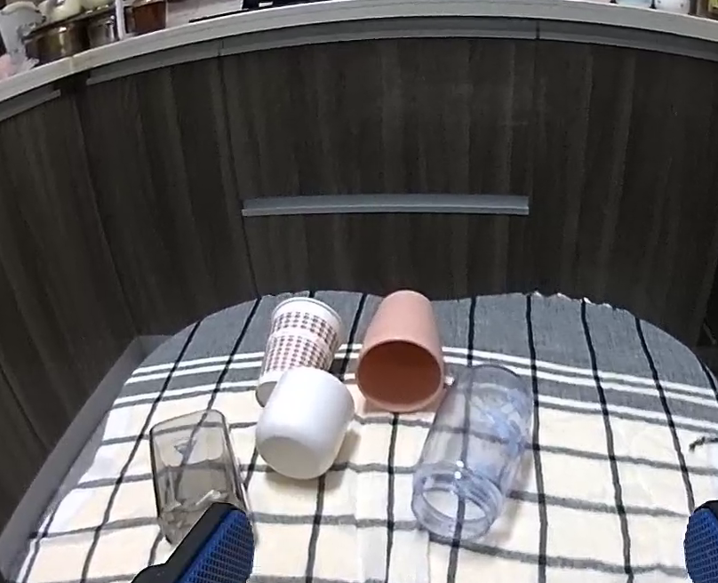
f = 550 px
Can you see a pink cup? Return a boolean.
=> true
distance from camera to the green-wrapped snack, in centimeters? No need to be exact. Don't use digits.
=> not in frame
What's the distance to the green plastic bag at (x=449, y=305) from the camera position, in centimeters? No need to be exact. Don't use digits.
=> not in frame
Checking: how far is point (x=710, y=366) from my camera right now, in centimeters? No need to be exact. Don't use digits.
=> ninety-six centimetres
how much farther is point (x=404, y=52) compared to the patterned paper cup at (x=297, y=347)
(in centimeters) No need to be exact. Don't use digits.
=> forty-six centimetres
